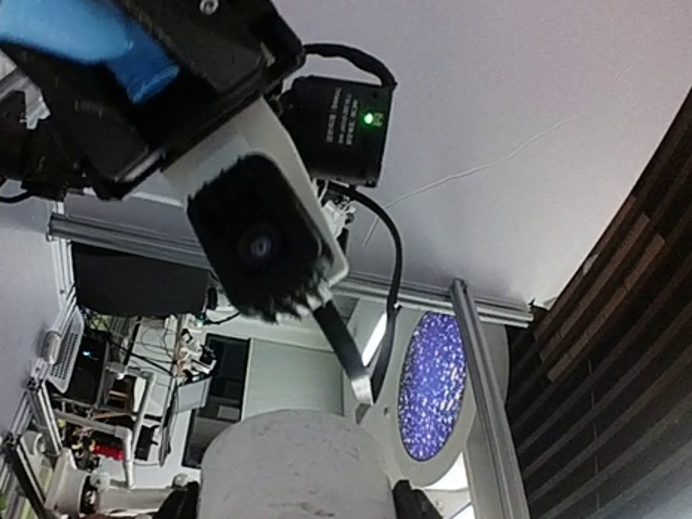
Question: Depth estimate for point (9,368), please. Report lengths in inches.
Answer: 26.0 in

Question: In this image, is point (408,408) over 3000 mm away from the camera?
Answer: yes

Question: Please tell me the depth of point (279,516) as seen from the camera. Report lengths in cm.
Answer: 6.8 cm

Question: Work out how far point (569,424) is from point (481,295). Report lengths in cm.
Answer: 176.6 cm

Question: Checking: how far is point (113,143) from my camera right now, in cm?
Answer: 15.1 cm

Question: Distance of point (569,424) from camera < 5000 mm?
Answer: yes

